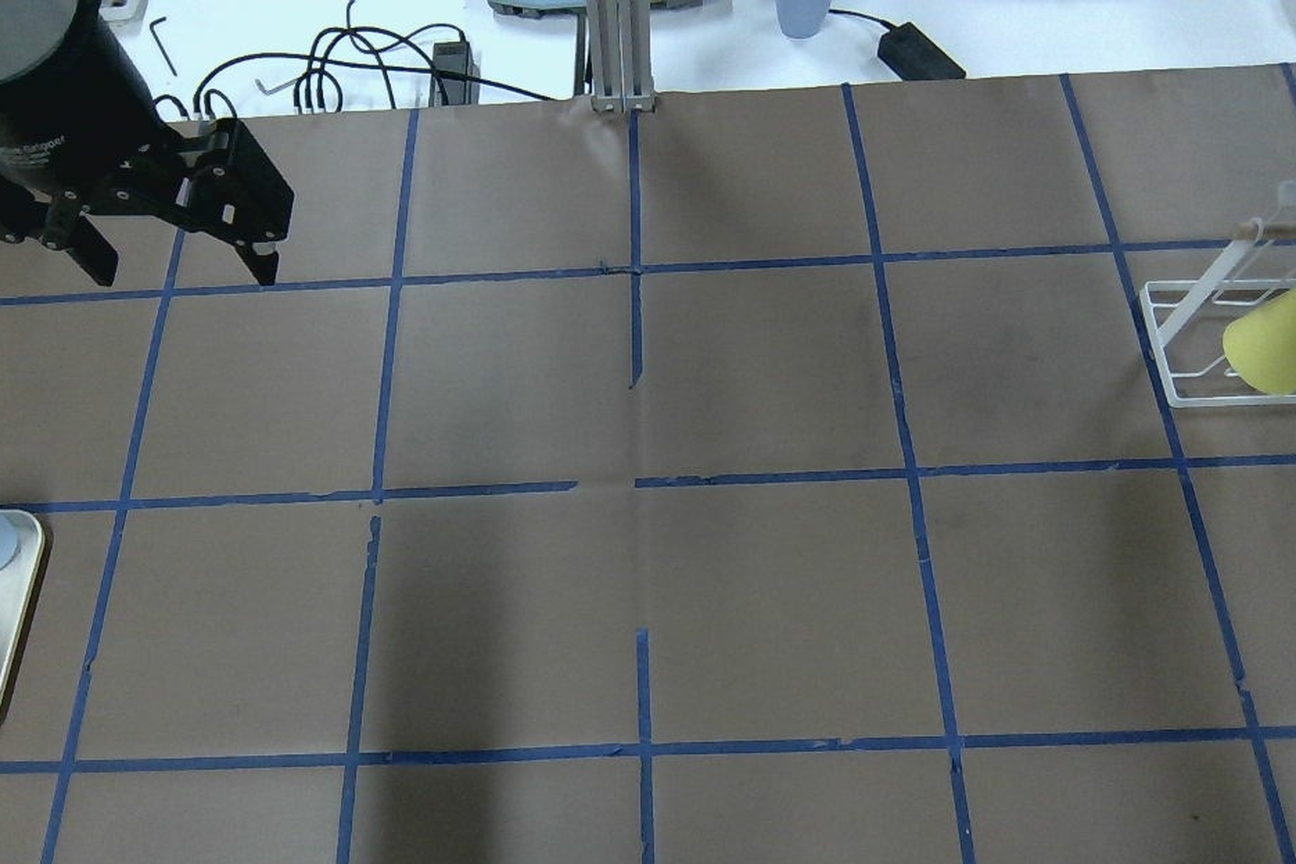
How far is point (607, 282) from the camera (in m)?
0.982
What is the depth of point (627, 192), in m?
1.029
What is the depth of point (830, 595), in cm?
83.2
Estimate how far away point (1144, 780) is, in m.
0.756
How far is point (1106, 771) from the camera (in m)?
0.762
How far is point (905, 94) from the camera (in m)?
1.056
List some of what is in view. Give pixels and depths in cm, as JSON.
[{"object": "blue cup on desk", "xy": [797, 18], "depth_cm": 118.3}, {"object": "black power adapter", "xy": [903, 47], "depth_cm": 116.2}, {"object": "black allen key", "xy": [153, 24], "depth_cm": 129.3}]
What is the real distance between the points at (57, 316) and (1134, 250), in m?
1.087
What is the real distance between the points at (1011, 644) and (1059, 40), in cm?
80.7
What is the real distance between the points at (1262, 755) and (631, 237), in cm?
72.0
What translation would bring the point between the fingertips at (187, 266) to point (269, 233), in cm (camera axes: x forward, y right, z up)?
-5.4, 6.5, 0.4
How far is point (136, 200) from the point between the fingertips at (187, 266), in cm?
8.8
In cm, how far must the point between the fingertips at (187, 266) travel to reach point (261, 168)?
10.4
